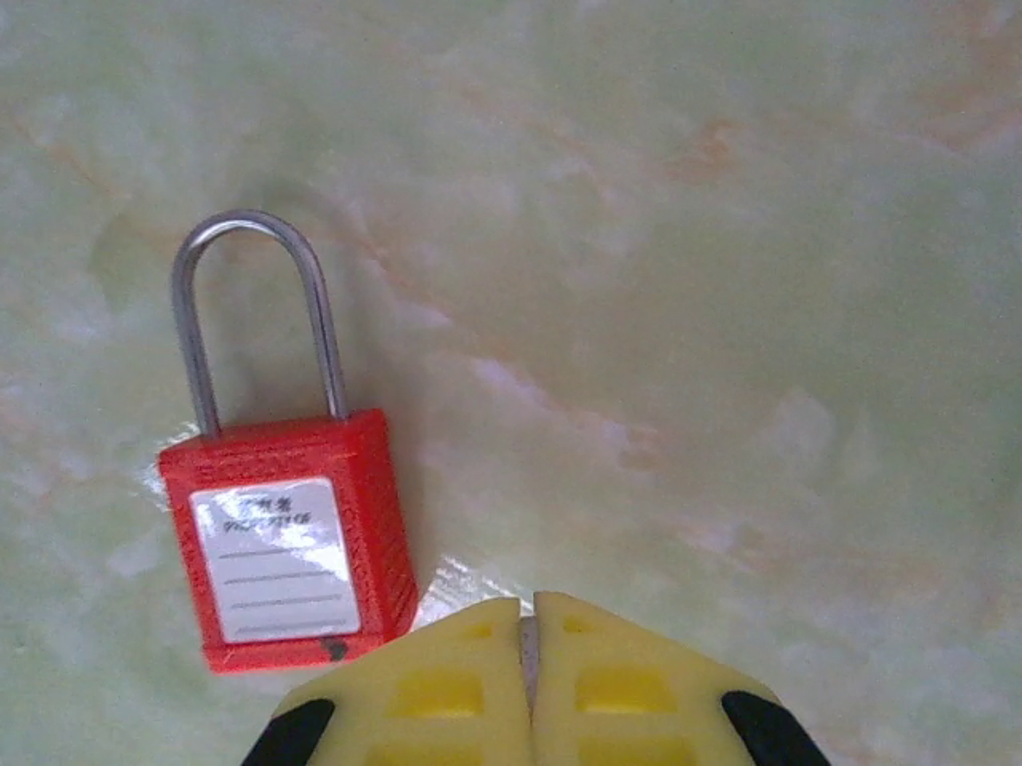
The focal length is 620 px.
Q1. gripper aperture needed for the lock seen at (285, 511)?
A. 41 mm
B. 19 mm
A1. A

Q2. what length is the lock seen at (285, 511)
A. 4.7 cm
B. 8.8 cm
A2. B

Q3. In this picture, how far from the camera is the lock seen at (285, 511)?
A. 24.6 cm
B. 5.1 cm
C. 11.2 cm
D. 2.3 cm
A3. C

